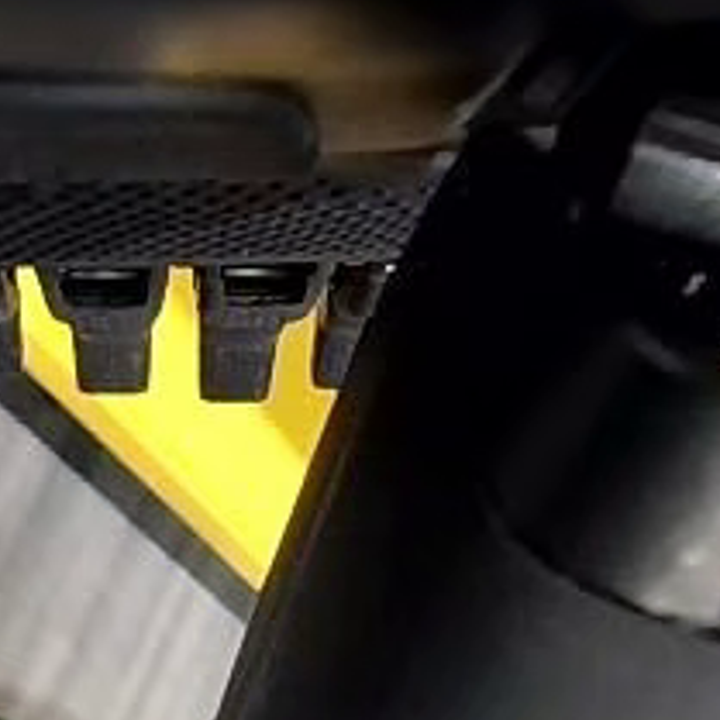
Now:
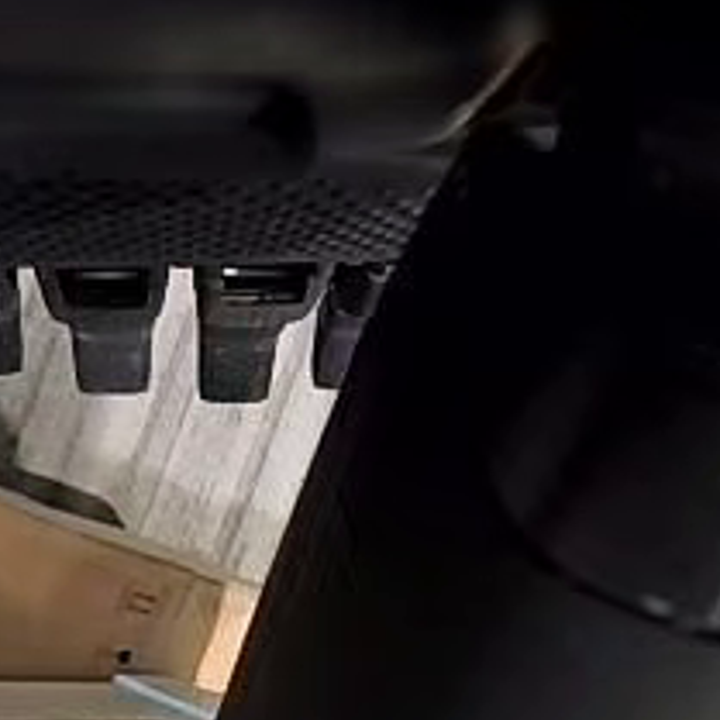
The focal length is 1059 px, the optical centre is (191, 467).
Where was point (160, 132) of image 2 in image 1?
on the gripper
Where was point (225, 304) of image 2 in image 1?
on the gripper
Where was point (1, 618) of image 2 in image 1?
out of view
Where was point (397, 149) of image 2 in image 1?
on the gripper
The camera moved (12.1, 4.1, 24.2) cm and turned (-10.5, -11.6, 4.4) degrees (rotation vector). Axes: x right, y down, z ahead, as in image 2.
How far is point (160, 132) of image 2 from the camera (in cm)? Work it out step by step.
Match in image 1: it moves with the camera, so can't triangulate
Depth ≈ 6.5 cm
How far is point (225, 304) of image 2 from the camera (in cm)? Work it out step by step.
Match in image 1: it moves with the camera, so can't triangulate
Depth ≈ 14.2 cm
